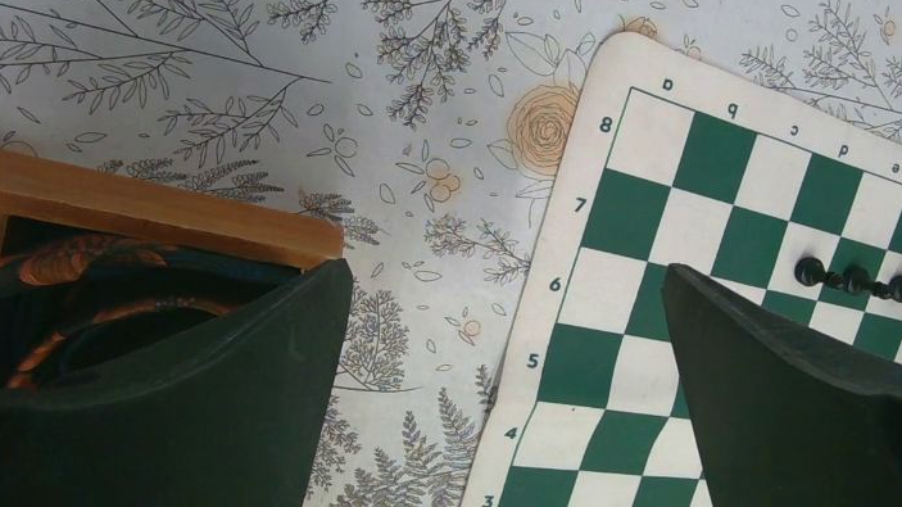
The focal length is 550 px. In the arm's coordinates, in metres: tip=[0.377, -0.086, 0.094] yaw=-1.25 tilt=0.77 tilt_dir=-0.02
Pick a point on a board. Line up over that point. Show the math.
Board: at (720, 180)
Where the gripper would land: (447, 217)
Error right in the picture ~ 0.132 m
Error up in the picture ~ 0.012 m
Picture right, in the arm's axes = (cos(yaw), sin(yaw)) = (cos(-1.25), sin(-1.25)) = (0.315, -0.949)
Picture up, in the arm's axes = (-sin(yaw), cos(yaw)) = (0.949, 0.315)
Move = error right * picture right + error up * picture up = 0.132 * (0.315, -0.949) + 0.012 * (0.949, 0.315) = (0.053, -0.121) m
New position = tip + move = (0.377, -0.086) + (0.053, -0.121) = (0.430, -0.207) m
Length of the move = sqrt(0.053**2 + (-0.121)**2) = 0.132 m
Lined up already (within 0.02 m)? 0.132 >= 0.02, so no
